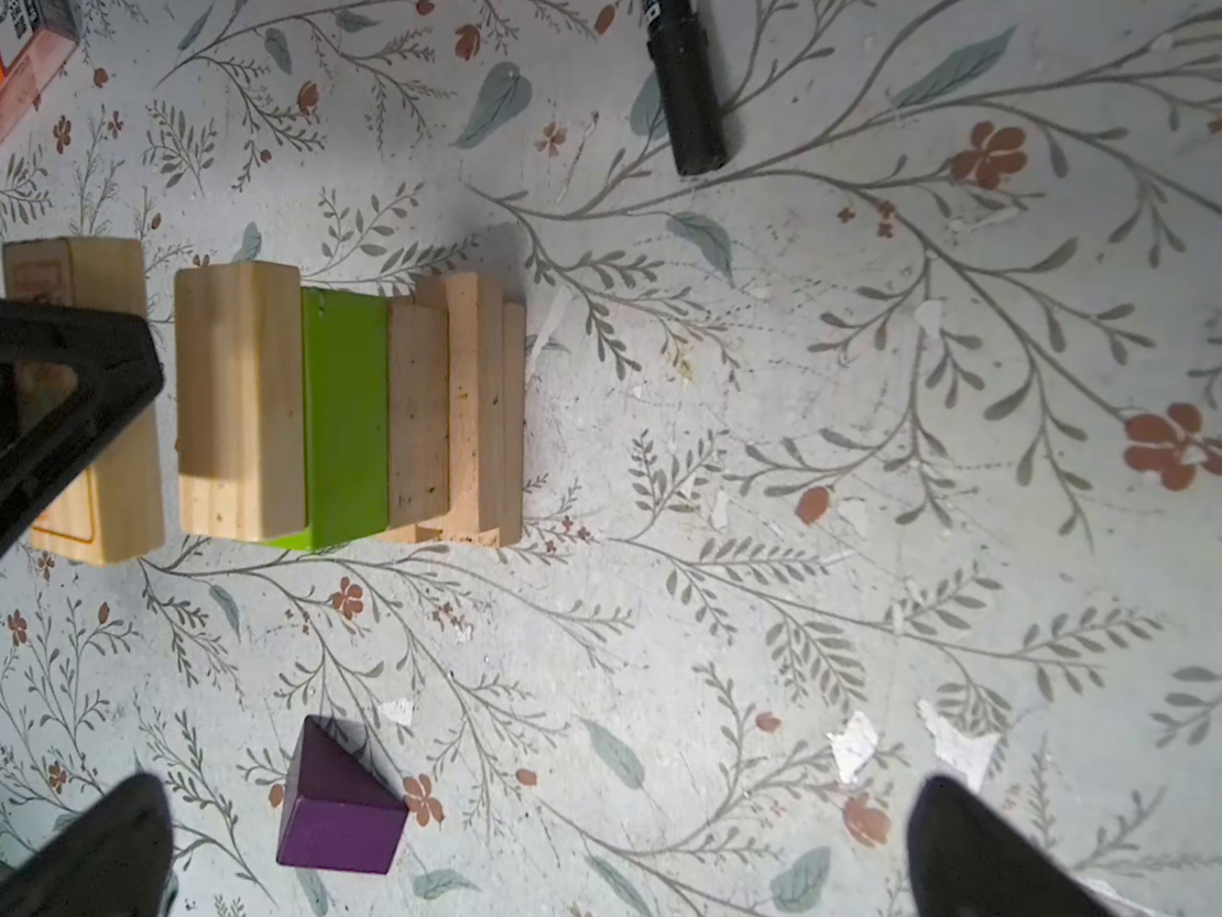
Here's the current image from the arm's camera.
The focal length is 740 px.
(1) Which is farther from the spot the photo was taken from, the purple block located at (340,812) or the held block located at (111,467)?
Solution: purple block
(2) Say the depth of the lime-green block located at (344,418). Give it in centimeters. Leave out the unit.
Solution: 18.7
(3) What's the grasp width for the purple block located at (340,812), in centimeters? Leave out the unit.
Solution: 4.5
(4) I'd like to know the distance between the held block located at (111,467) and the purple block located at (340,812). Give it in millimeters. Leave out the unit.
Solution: 177
